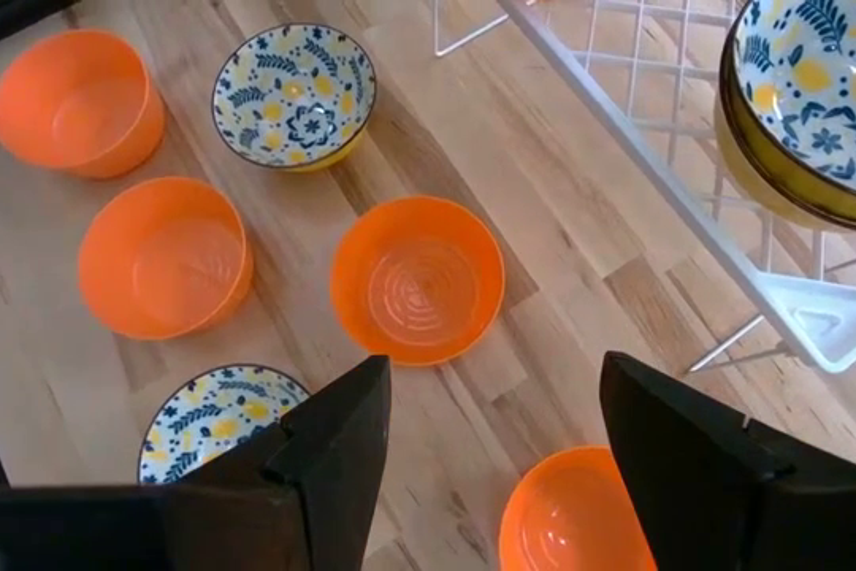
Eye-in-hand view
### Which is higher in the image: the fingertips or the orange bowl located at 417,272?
the orange bowl located at 417,272

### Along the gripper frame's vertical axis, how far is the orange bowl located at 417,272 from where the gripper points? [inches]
down 2.9 inches

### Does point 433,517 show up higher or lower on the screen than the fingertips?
lower

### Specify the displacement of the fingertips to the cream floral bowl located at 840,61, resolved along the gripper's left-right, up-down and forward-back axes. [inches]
right 6.5 inches; up 2.8 inches; forward 6.3 inches

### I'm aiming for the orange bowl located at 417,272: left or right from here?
left

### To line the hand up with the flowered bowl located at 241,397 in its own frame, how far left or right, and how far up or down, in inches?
left 6.4 inches; down 5.7 inches

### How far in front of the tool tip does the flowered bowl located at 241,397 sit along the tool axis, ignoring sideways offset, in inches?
about 8.5 inches

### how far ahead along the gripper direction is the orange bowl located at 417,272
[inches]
about 11.1 inches

